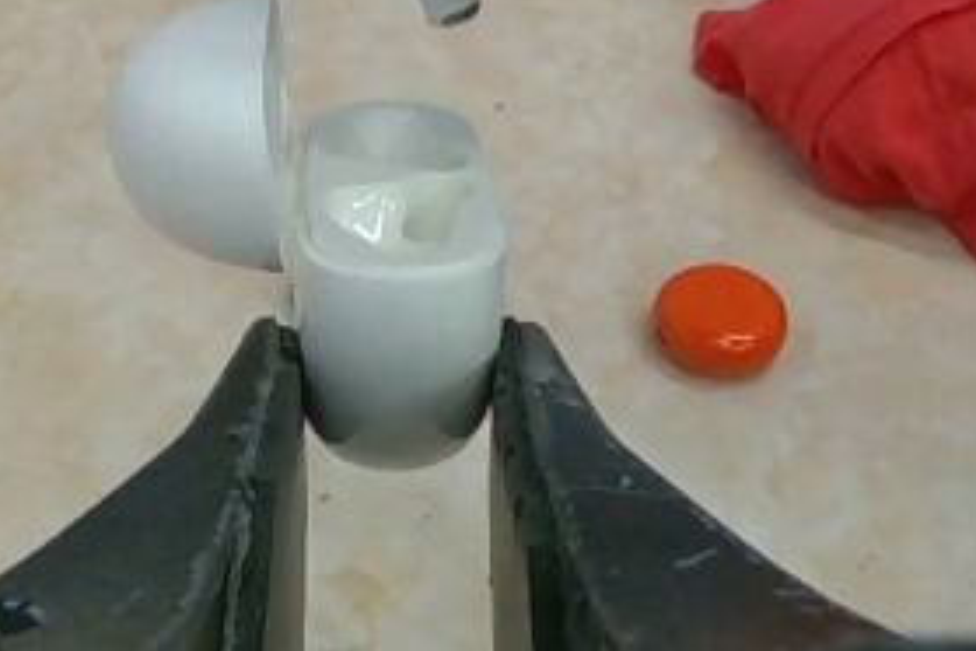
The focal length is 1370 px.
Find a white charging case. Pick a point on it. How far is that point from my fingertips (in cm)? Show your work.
Where the fingertips would meet: at (407, 360), depth ≈ 14.9 cm
White charging case: at (369, 201), depth ≈ 13.2 cm
Forward = object depth - fingertip depth = 13.2 - 14.9 = -1.7 cm
Right of the fingertips ≈ -0.4 cm
Down from the fingertips ≈ -1.8 cm
Straight-line distance = sqrt(forward^2 + right^2 + down^2) = sqrt((-1.7)^2 + (-0.4)^2 + (-1.8)^2) = 2.5 cm
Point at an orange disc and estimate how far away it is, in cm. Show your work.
Pixel: (718, 320)
Edges: (655, 320), (785, 320)
Span in pixels = 785 - 655 = 130 px
Real span ≈ 4.6 cm
Depth = focal length * real span / span in pixels = 1370 * 4.6 / 130 = 48.5 cm
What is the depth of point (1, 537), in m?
0.444
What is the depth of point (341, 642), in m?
0.414
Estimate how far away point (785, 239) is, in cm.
55.9
